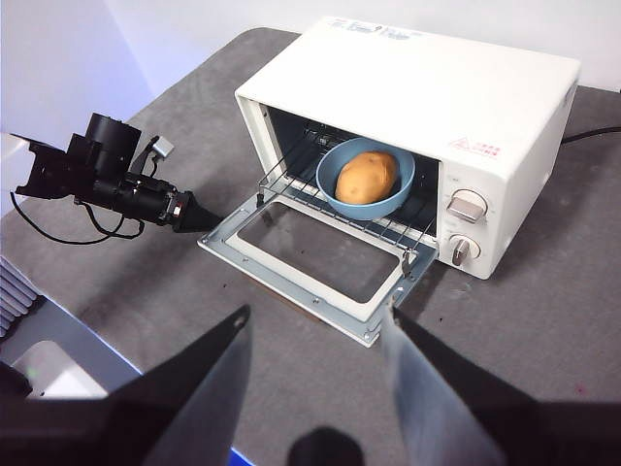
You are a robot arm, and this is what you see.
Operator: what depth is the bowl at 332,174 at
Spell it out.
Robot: Fifty-six centimetres.
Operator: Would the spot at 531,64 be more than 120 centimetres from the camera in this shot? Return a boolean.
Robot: False
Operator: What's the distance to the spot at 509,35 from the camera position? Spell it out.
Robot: Seventy-seven centimetres.
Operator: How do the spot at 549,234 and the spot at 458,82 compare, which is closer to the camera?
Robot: The spot at 458,82.
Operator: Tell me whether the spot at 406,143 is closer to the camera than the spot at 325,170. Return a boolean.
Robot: True
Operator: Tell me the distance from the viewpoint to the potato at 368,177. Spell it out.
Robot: Fifty-one centimetres.
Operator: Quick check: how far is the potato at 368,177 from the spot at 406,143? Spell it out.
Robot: Eight centimetres.
